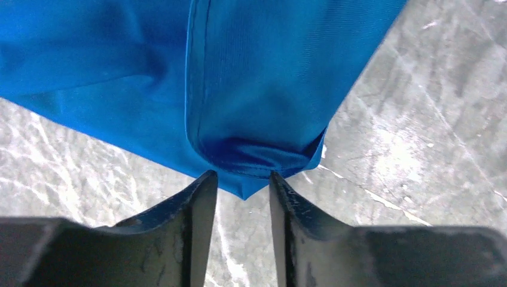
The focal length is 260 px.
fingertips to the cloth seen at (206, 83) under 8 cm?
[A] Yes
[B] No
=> [A] Yes
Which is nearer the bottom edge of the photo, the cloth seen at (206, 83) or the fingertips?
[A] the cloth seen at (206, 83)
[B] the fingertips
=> [B] the fingertips
